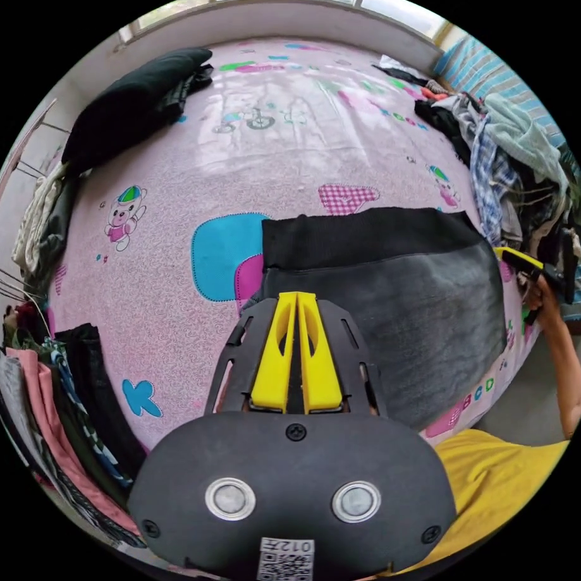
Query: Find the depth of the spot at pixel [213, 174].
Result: 0.296 m
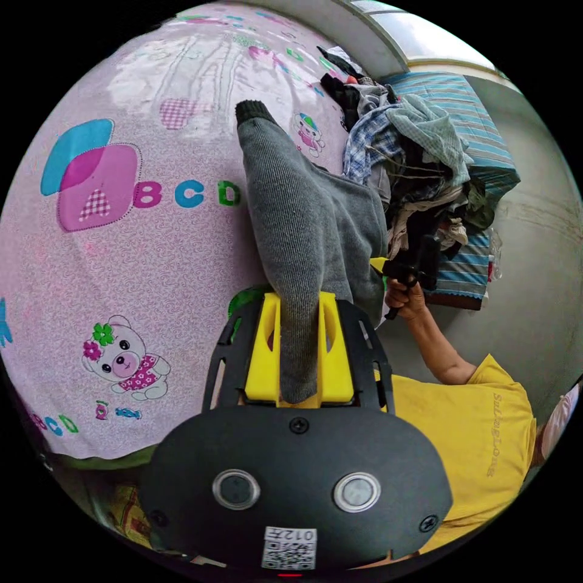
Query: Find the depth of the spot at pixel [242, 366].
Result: 0.071 m
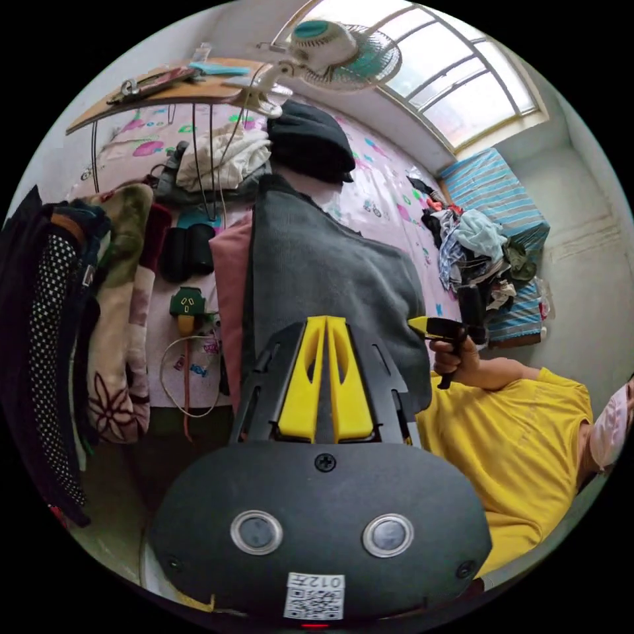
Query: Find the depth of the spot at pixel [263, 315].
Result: 0.224 m
